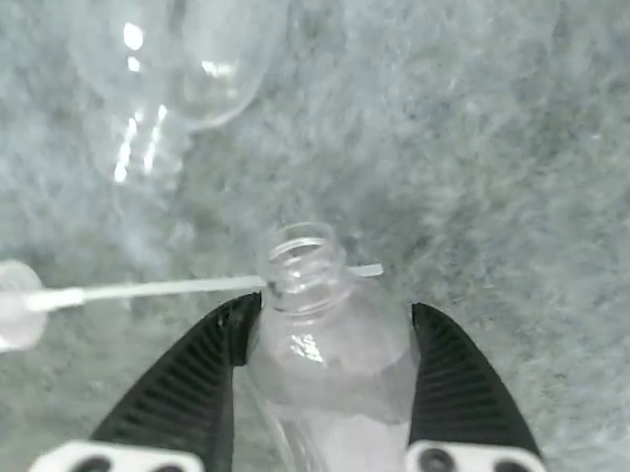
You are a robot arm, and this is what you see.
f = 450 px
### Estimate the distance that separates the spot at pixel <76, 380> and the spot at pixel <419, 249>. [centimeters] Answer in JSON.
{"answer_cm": 11.6}

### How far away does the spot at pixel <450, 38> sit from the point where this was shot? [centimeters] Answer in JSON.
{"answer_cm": 12.1}

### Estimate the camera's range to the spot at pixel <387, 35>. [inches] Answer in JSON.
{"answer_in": 4.7}

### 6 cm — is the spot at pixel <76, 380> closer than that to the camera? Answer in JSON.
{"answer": false}

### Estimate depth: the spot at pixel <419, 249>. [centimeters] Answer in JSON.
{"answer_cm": 13.9}

